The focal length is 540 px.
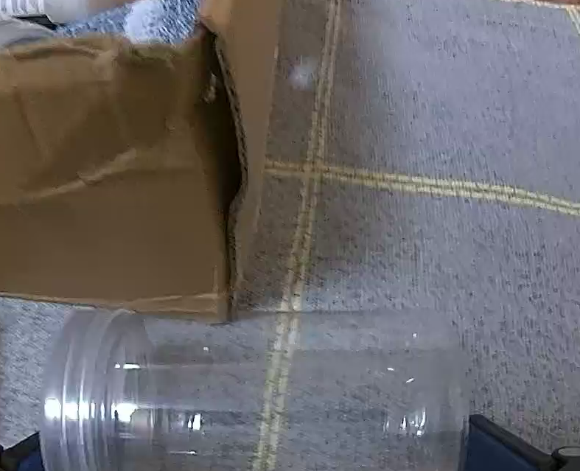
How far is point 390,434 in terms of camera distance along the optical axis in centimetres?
12.1

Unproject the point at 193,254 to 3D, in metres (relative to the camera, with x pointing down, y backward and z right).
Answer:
(0.005, -0.134, -0.024)

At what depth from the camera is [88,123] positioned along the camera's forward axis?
9.3cm

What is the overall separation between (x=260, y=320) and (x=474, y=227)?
8.3 centimetres

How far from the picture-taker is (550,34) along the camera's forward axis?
10.31 inches

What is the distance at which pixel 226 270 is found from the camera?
0.143 metres

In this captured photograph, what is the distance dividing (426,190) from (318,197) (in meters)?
0.040

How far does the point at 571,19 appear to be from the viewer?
270mm

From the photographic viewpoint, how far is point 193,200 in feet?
0.377

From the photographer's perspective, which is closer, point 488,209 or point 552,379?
point 552,379

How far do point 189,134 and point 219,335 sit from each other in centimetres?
8.0

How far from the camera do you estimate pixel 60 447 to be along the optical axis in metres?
0.098

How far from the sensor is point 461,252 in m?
0.181

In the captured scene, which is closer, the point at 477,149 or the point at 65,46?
the point at 65,46

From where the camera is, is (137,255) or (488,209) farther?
(488,209)

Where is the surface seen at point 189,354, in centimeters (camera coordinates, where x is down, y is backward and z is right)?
(3.5, -15.7, -3.0)

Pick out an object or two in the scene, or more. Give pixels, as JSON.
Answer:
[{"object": "clear empty jar", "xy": [256, 419]}]

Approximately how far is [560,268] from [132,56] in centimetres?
15.9
